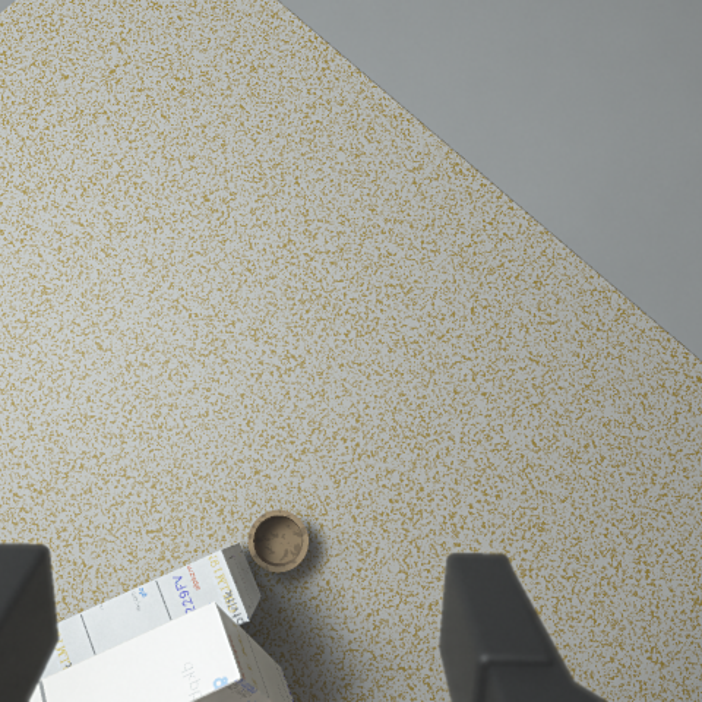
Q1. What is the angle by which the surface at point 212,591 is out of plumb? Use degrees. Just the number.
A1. 90

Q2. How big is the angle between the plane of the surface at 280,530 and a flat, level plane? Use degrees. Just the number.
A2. 0

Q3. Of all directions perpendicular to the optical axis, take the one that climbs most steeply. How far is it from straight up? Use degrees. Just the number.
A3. 77

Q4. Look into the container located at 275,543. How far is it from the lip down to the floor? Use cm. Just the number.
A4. 2

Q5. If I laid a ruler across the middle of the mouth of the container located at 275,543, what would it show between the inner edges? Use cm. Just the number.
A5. 3

